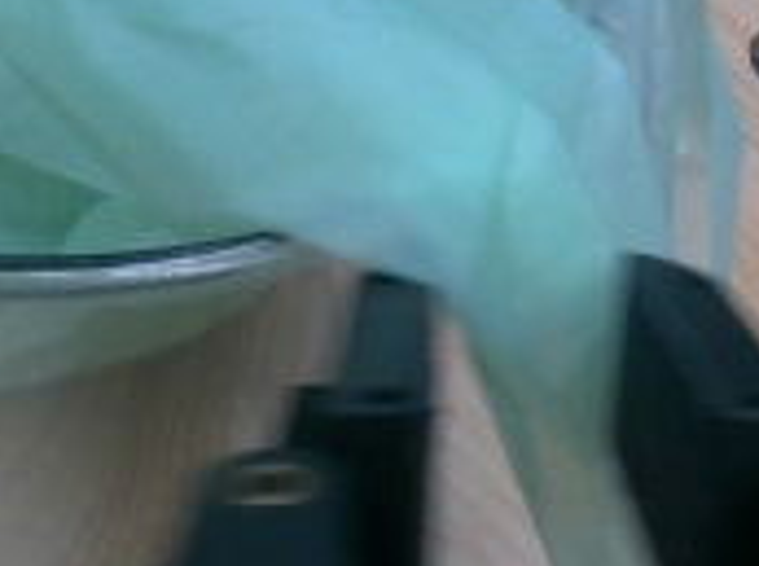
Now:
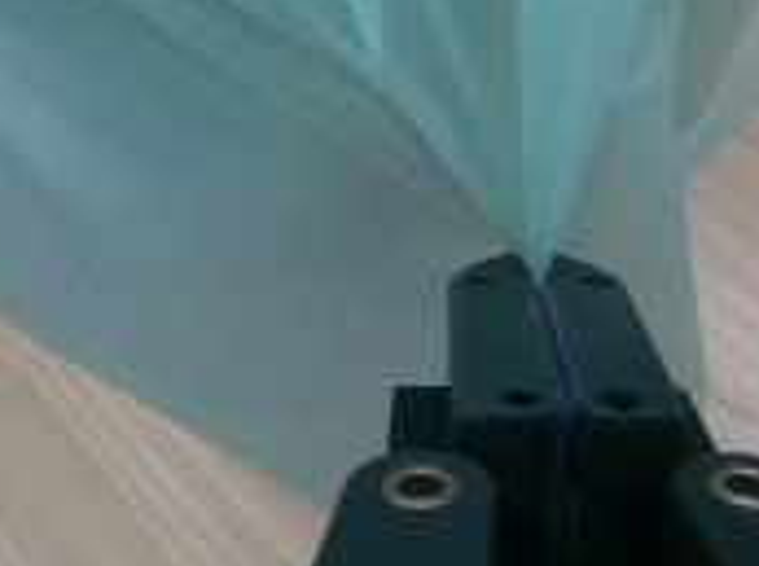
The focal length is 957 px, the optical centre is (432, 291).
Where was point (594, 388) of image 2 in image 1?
on the gripper
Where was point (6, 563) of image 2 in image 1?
out of view
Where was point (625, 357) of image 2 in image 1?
on the gripper
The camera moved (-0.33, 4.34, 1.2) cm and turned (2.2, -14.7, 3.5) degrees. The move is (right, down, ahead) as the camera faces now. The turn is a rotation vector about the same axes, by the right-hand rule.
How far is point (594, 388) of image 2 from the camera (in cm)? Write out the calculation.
Same point in image 1: it moves with the camera, so can't triangulate
Depth ≈ 8.3 cm
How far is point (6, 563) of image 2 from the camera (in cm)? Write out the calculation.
Same point in image 1: out of view, so can't triangulate
Depth ≈ 20.1 cm
